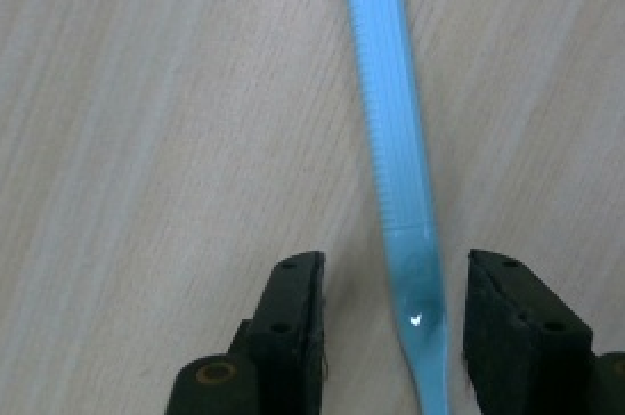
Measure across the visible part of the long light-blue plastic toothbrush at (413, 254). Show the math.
True size ≈ 1.3 cm
Edge pixels: (388, 258), (437, 251)
Size in pixels = sqrt((437 - 388)^2 + (258 - 251)^2) = 49 px
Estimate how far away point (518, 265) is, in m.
0.091
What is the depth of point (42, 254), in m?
0.129
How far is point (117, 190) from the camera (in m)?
0.127
